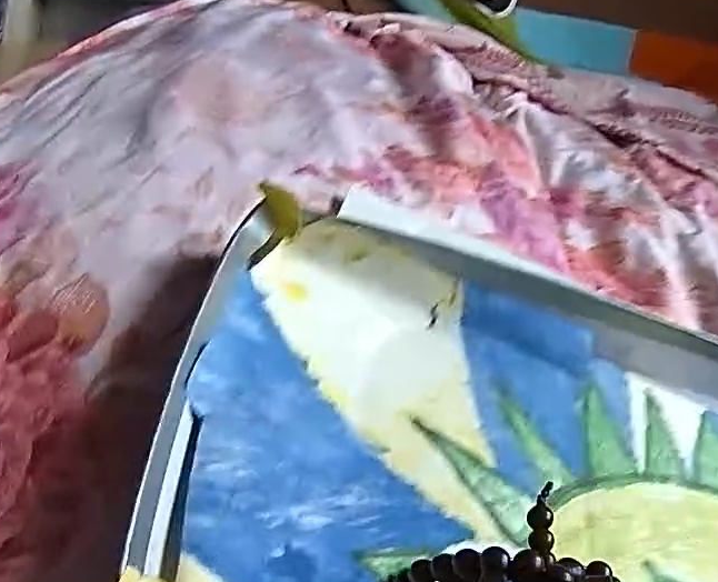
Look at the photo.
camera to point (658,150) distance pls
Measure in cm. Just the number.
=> 101.6
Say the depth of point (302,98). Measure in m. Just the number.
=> 0.453
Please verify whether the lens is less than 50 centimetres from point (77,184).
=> yes
